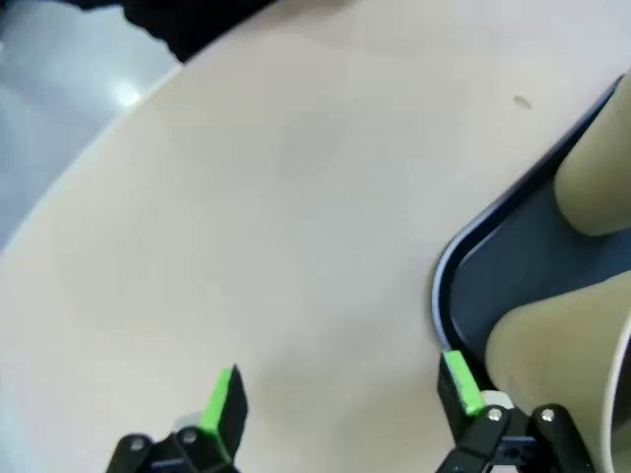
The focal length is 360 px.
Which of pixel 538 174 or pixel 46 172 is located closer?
pixel 538 174

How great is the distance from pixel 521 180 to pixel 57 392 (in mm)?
456

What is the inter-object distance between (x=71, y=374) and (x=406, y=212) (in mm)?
338

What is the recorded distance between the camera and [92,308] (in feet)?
0.928

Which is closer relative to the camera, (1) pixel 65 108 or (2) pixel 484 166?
(2) pixel 484 166

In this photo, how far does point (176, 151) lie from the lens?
294 millimetres

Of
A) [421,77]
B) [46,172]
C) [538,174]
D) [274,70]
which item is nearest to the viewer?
[538,174]

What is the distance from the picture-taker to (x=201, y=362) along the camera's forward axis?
254mm

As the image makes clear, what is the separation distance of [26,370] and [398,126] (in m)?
0.454

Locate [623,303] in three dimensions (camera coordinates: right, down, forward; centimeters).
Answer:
(9.2, 1.8, 7.8)

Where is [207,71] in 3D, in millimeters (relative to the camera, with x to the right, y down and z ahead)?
(-104, -163, 306)

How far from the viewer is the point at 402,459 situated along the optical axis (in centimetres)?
21.4

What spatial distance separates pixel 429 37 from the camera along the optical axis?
0.884 ft

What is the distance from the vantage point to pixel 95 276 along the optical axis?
0.945 ft

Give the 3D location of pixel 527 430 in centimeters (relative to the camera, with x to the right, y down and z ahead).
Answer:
(6.2, 5.5, 8.2)

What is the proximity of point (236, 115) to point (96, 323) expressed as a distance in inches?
8.85

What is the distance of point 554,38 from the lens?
0.247 metres

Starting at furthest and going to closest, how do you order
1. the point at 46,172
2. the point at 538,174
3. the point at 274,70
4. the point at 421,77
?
the point at 46,172
the point at 274,70
the point at 421,77
the point at 538,174

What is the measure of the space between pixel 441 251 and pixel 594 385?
0.545ft

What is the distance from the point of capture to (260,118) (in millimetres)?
283

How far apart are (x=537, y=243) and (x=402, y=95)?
153 millimetres

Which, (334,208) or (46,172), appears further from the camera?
(46,172)

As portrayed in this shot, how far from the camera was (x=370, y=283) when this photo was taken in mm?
242
